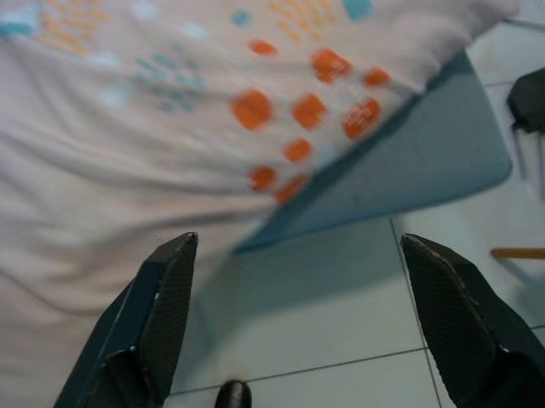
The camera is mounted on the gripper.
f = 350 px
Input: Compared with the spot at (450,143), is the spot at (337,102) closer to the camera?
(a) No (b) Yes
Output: b
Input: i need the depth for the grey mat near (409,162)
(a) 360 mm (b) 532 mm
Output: a
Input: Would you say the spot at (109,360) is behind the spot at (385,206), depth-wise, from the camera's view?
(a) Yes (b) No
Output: b
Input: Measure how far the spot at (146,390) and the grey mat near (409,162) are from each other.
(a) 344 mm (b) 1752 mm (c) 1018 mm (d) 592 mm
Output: a
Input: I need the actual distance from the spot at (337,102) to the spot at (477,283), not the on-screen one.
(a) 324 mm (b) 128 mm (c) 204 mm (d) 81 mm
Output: c
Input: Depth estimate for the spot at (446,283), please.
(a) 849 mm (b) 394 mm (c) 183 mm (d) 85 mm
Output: d
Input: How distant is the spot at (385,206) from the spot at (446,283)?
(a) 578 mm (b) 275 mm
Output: b
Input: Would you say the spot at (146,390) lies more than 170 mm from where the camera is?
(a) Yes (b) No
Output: b
